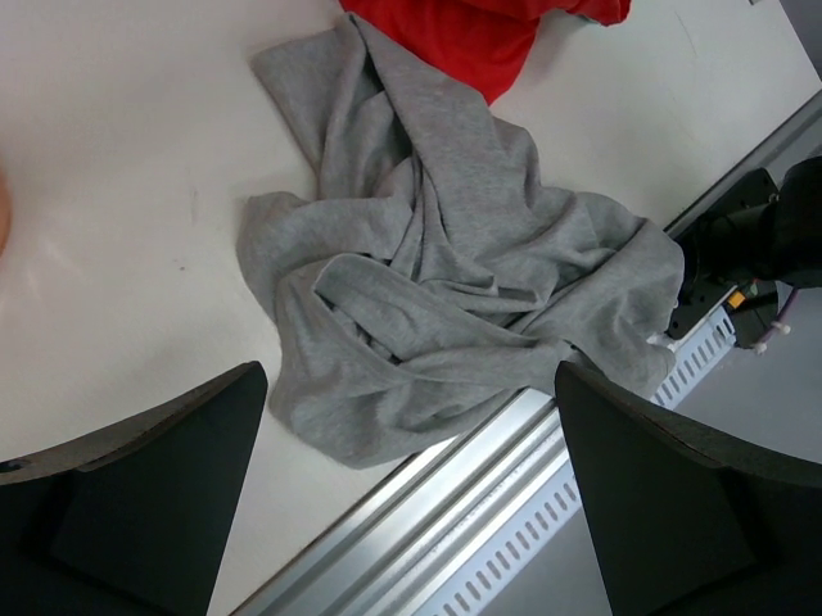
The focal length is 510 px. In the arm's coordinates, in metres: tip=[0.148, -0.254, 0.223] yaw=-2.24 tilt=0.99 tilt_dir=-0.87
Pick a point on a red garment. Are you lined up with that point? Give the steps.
Red garment: at (478, 41)
Where the gripper would land if it went straight down: (325, 361)
Gap right in the image ≈ 0.118 m
Gap up in the image ≈ 0.253 m
Image right, in the arm's axes = (cos(yaw), sin(yaw)) = (cos(-2.24), sin(-2.24)) = (-0.620, -0.784)
Image up, in the arm's axes = (-sin(yaw), cos(yaw)) = (0.784, -0.620)
Move = gap right × image right + gap up × image up = 0.118 × (-0.620, -0.784) + 0.253 × (0.784, -0.620) = (0.125, -0.249) m
Target = tip + move = (0.148, -0.254) + (0.125, -0.249) = (0.273, -0.503) m
Length of the move = √(0.125² + (-0.249)²) = 0.279 m
Lined up (within 0.02 m)? 0.279 ≥ 0.02, so no
